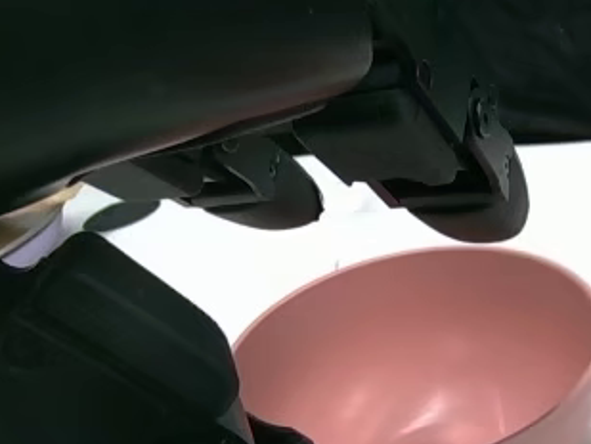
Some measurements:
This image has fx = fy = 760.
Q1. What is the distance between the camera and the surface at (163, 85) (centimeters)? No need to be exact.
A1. Roughly 7 centimeters.

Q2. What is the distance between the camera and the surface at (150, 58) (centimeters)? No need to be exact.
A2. Roughly 7 centimeters.

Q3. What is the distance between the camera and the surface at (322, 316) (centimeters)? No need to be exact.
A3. Roughly 27 centimeters.

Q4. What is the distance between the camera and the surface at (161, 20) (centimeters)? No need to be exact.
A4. Roughly 7 centimeters.

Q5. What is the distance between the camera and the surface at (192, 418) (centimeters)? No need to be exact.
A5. Roughly 9 centimeters.

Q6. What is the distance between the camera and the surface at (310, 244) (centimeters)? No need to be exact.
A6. Roughly 46 centimeters.

